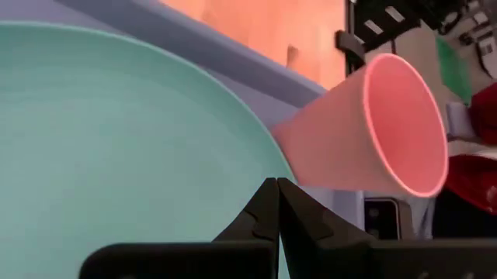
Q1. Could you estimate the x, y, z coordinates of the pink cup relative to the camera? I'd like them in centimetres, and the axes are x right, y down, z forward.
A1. (5.5, 0.0, 12.3)

